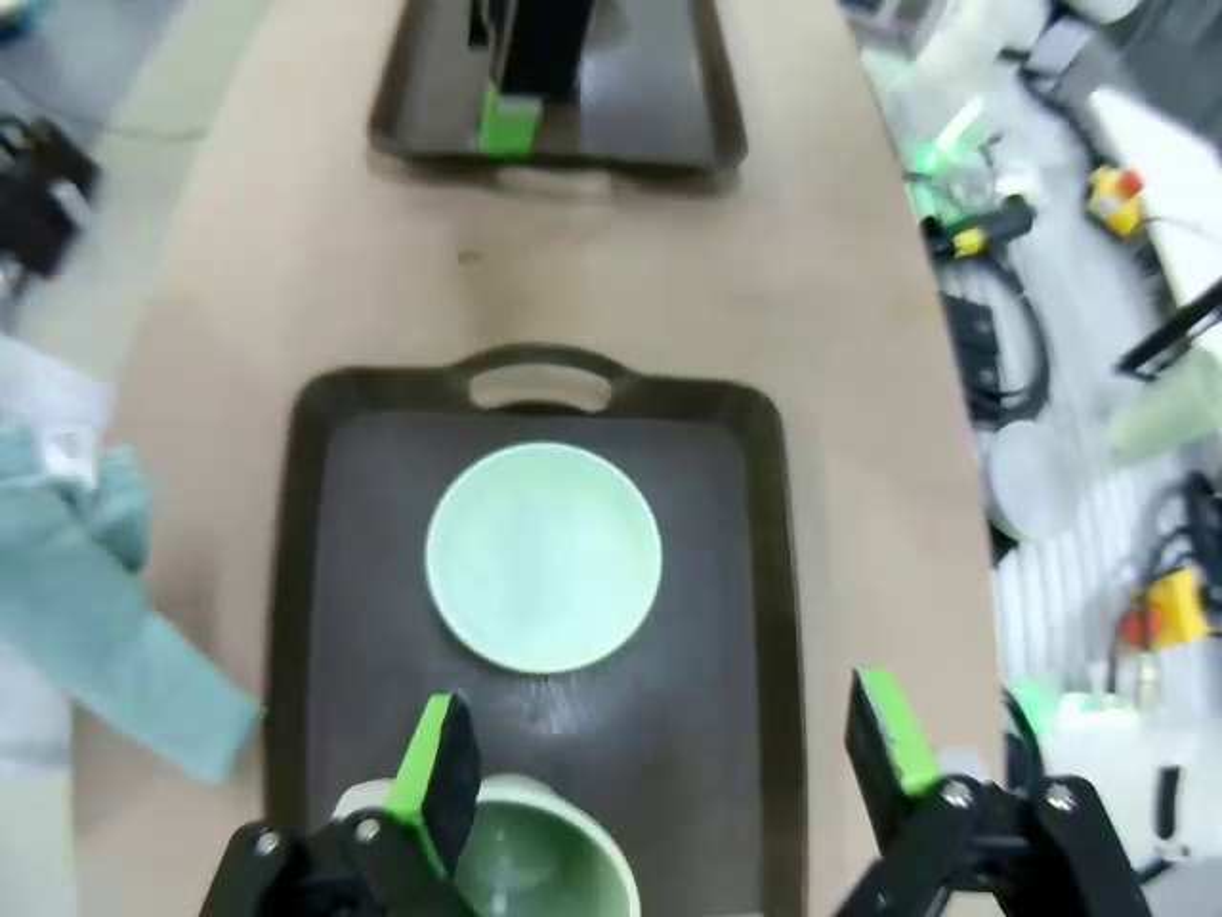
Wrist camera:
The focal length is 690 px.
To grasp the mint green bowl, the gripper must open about 11.4 centimeters.
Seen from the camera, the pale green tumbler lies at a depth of 32.6 centimeters.
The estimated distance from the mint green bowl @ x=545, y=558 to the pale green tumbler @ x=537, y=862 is 16.5 centimeters.
